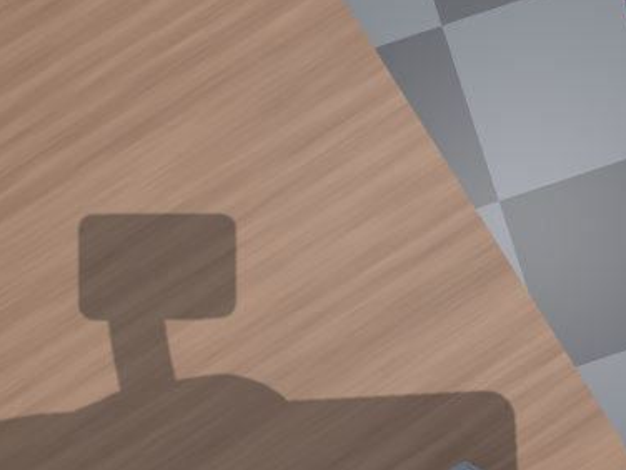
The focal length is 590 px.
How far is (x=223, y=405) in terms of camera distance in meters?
0.196

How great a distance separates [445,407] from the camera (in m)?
0.189

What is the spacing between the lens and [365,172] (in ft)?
0.631

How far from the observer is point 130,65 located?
0.201m

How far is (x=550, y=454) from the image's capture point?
0.185m

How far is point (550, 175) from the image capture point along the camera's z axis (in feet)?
0.614

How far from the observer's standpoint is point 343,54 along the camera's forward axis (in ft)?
0.635

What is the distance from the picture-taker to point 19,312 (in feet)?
0.667
